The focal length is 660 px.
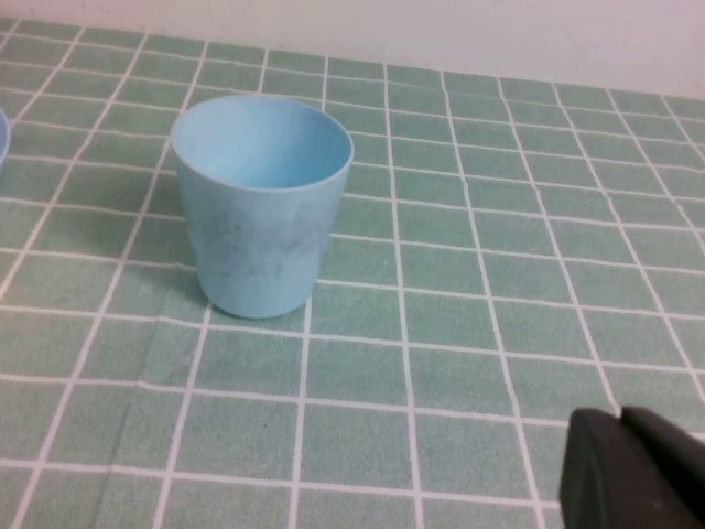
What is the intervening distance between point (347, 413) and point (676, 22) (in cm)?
49.0

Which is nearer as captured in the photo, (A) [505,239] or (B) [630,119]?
(A) [505,239]

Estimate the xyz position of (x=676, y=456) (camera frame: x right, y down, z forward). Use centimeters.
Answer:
(4.7, 2.6, 9.4)

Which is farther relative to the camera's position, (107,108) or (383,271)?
(107,108)

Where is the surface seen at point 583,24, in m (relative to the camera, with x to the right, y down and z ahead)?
(0.207, -0.215, 0.582)

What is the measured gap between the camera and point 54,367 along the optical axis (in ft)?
0.979

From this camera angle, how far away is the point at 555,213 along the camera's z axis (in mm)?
449

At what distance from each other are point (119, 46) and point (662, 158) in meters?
0.446

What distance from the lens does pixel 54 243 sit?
0.361 meters

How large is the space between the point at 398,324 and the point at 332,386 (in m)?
0.057

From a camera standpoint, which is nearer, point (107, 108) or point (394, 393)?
point (394, 393)

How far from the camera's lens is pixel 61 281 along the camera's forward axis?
34.0 centimetres

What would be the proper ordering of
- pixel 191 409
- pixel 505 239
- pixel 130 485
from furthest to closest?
1. pixel 505 239
2. pixel 191 409
3. pixel 130 485

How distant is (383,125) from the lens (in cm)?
51.3

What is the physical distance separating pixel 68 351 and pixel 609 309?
286 mm

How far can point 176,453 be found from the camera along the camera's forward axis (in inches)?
10.75

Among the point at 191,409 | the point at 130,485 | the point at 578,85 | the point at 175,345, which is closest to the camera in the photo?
the point at 130,485

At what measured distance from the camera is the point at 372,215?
1.378ft

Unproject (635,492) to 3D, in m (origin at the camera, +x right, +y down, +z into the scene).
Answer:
(0.037, 0.028, 0.085)

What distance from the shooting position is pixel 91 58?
53.2 centimetres

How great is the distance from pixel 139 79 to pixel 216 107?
23.3cm

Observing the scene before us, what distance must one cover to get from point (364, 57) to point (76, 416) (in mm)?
426

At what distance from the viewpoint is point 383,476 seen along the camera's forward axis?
27.9 centimetres
